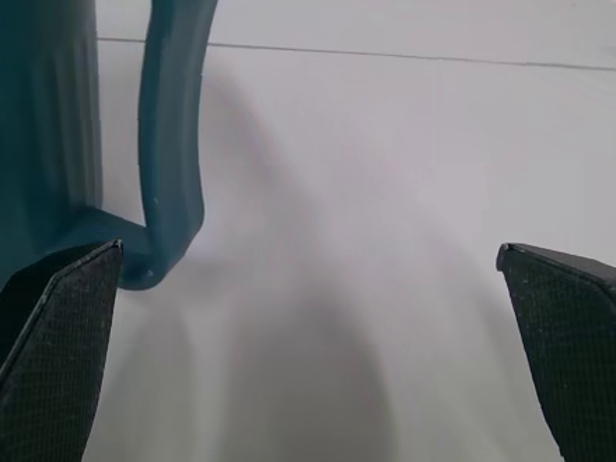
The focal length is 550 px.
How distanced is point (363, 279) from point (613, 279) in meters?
0.078

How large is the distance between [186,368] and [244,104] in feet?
0.376

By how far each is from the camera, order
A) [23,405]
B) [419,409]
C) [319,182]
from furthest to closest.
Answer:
[319,182]
[419,409]
[23,405]

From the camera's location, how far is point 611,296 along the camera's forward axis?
75 millimetres

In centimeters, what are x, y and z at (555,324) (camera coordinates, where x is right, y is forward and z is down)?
(3.7, 8.7, 1.4)

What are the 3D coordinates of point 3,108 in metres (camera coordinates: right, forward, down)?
(-0.050, 0.086, -0.020)

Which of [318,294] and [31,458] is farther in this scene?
[318,294]

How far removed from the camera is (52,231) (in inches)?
4.36

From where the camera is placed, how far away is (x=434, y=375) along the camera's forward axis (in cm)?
13.2

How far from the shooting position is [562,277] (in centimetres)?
8.5

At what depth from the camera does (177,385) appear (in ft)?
0.366

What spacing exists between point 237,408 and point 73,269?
0.172ft

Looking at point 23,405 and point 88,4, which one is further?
point 88,4

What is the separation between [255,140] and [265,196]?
1.16 inches

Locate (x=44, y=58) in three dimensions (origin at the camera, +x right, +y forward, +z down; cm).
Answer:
(-4.4, 8.8, -2.9)

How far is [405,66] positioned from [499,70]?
55 mm

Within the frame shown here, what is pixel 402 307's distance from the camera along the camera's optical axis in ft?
0.478

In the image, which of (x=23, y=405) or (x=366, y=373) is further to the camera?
(x=366, y=373)

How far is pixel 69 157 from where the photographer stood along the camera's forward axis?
0.105m

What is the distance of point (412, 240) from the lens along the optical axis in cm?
16.6

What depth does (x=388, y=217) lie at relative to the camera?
0.171 m

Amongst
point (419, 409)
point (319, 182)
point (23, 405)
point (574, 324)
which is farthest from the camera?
point (319, 182)

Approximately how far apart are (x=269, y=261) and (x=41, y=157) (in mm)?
65
